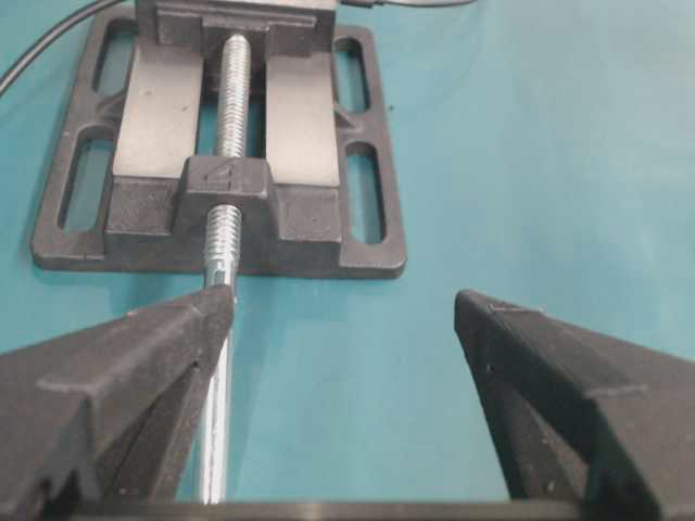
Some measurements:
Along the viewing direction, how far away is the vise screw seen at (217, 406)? 218 mm
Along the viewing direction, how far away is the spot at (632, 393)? 94 mm
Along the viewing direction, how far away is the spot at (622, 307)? 310 mm
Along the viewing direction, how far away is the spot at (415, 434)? 258 mm
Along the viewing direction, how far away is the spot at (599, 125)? 394 mm
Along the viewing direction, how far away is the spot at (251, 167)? 264 mm
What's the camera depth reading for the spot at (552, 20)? 458 mm
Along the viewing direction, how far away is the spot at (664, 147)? 390 mm
